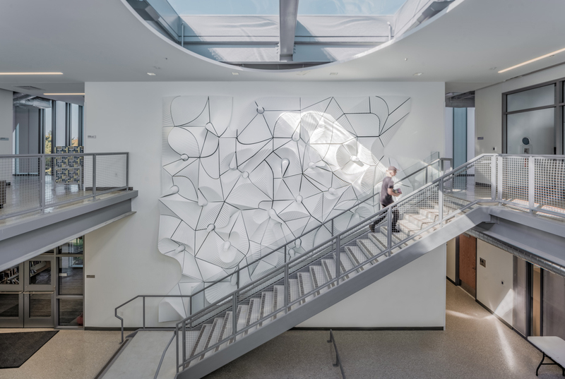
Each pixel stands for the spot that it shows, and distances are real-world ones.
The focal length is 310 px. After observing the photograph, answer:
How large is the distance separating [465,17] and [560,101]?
3976 mm

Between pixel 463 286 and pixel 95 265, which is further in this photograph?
pixel 463 286

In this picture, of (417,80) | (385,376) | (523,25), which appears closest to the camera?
(523,25)

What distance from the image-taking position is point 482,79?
7383 mm

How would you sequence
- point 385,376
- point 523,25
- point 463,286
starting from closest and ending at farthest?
point 523,25 → point 385,376 → point 463,286

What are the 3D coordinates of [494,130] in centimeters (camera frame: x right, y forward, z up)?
(551, 817, 153)

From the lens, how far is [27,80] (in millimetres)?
7371

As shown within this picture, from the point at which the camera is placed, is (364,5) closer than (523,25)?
No

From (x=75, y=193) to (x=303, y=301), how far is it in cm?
486

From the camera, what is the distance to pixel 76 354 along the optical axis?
6738 mm

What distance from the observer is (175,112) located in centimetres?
747

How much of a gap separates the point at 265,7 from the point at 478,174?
500 centimetres

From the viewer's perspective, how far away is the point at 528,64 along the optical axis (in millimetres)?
6227

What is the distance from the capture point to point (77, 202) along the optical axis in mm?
5816

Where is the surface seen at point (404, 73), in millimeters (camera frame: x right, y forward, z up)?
(2645, 6816, 2530)

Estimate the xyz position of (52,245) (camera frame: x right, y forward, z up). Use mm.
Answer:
(-3552, 4852, -862)

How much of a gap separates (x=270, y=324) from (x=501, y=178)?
436 cm

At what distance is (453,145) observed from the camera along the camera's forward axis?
40.4 feet

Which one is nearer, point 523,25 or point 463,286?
point 523,25

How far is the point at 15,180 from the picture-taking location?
5.01 m

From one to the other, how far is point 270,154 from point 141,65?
3266mm

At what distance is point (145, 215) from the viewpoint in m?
7.67

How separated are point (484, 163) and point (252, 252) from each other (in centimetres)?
503
